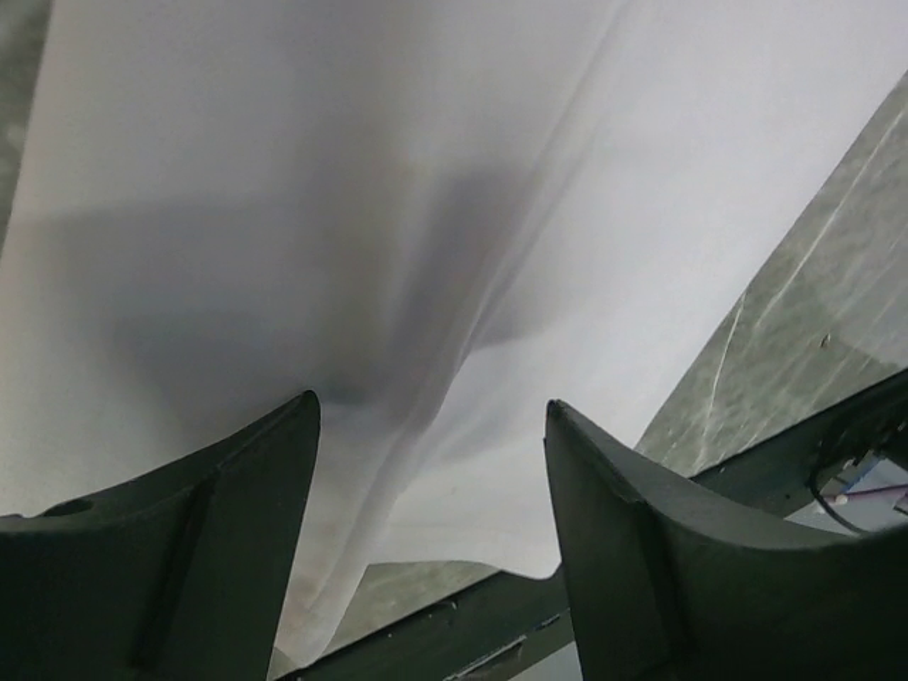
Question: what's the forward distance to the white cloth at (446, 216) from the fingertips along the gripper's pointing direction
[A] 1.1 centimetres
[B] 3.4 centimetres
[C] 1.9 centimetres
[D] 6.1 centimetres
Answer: [B] 3.4 centimetres

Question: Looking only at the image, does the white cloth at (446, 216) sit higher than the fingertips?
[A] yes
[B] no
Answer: [A] yes

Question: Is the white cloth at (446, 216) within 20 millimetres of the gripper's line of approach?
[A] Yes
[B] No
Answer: [B] No

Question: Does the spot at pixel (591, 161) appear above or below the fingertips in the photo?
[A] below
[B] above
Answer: [B] above

